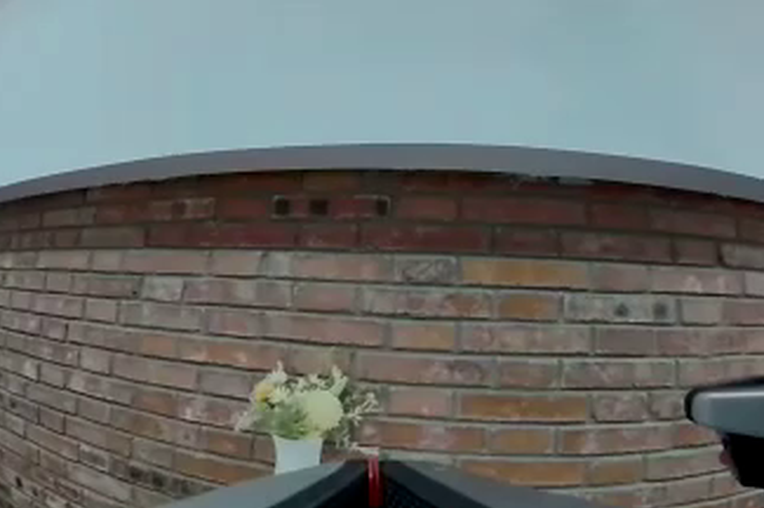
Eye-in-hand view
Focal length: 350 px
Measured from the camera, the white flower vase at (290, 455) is 48 centimetres away.
